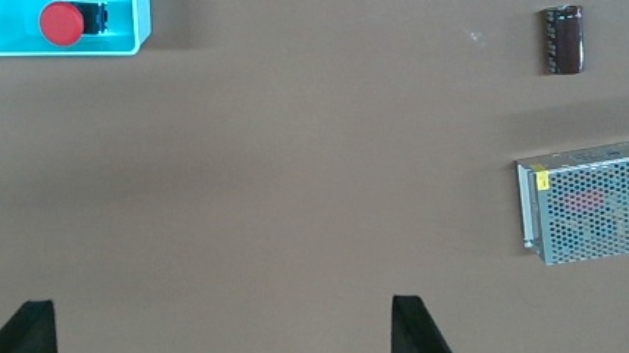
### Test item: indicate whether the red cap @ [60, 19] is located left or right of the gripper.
left

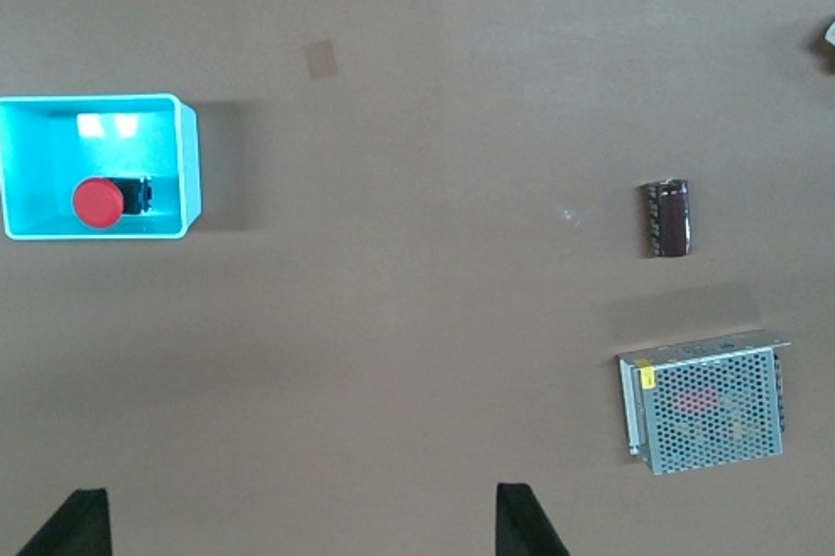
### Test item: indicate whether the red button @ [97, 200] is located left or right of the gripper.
left

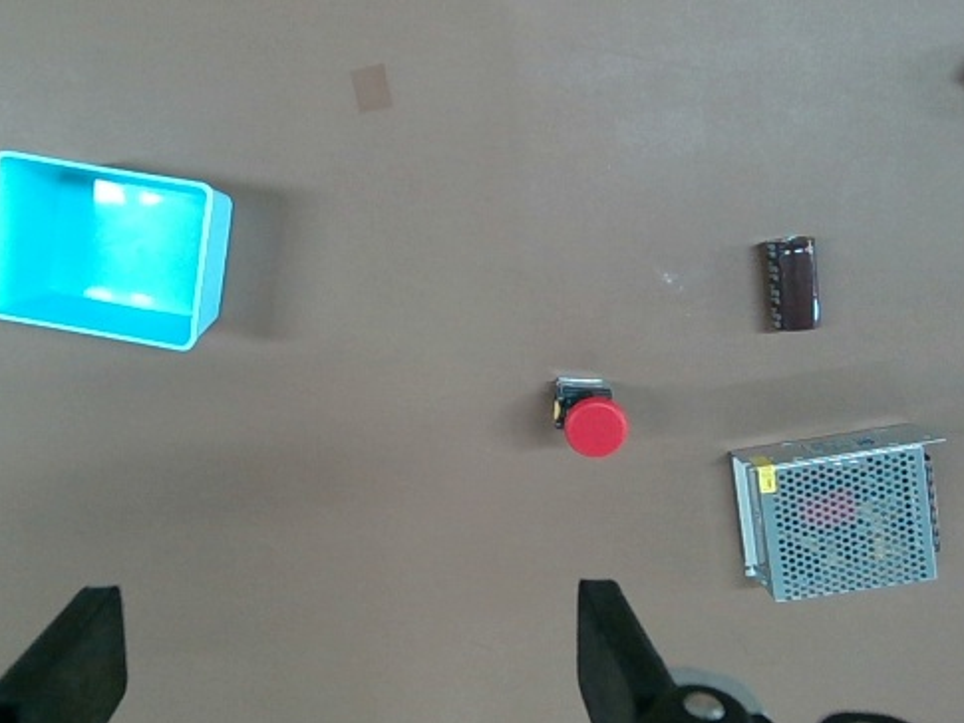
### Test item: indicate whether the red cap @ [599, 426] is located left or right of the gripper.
right

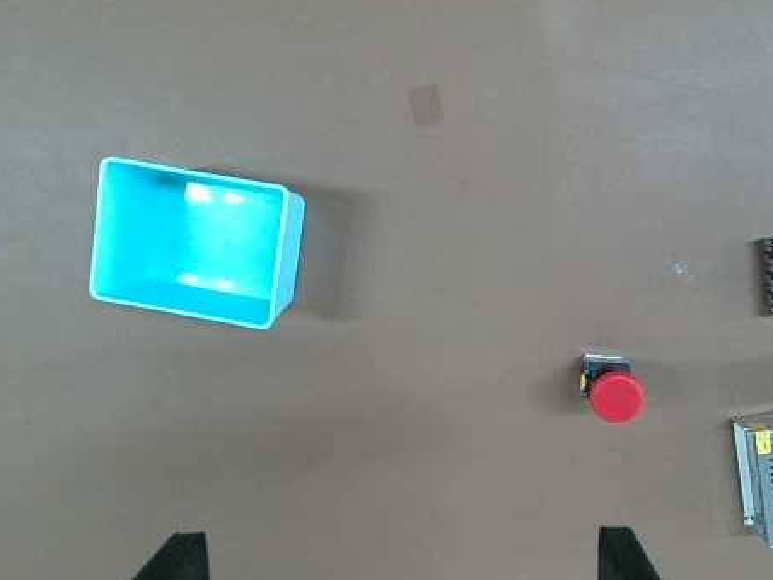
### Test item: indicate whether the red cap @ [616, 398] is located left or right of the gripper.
right

